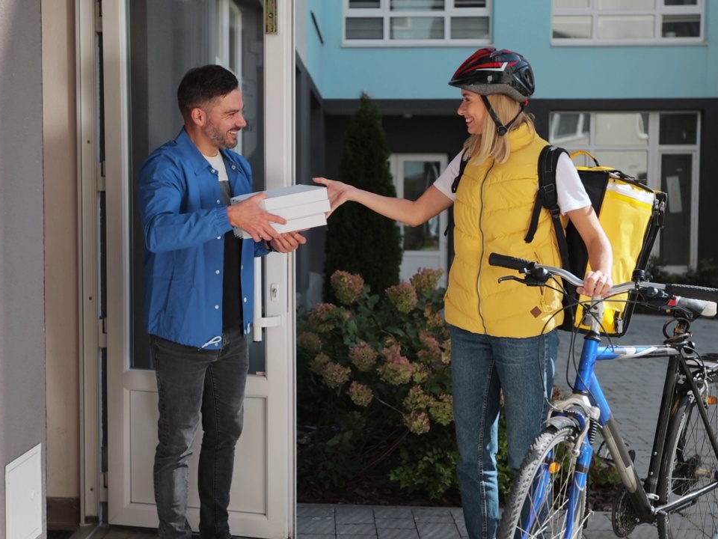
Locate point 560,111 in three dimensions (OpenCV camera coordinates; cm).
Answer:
(356, -278, 1503)

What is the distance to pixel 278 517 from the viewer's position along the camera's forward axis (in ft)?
11.9

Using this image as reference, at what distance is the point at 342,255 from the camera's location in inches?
395

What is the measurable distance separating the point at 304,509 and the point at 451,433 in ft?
2.76

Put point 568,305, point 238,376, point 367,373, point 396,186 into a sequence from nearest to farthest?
point 568,305 < point 238,376 < point 367,373 < point 396,186

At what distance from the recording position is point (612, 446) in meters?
2.96

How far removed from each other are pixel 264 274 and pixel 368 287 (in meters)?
1.64

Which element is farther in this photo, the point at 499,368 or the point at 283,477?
the point at 283,477

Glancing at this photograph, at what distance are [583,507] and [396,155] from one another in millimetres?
14104

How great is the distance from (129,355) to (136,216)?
2.04ft

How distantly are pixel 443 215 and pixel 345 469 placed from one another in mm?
12555

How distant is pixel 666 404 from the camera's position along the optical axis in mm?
3320

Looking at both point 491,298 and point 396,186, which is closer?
point 491,298

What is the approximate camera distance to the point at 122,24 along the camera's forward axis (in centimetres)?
364

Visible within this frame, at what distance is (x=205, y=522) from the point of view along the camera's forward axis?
3.45m

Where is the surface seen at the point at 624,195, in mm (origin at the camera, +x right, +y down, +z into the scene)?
(899, -250, 2889)

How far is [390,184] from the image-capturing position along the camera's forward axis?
10261 mm

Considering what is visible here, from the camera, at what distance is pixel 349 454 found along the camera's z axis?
14.9 feet

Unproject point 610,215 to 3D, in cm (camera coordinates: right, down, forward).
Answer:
(85, -18, 289)

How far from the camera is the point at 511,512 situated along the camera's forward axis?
2.52m

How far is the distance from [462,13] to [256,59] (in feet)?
40.2

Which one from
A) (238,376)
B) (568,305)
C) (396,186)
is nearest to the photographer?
(568,305)

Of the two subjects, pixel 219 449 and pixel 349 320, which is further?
pixel 349 320
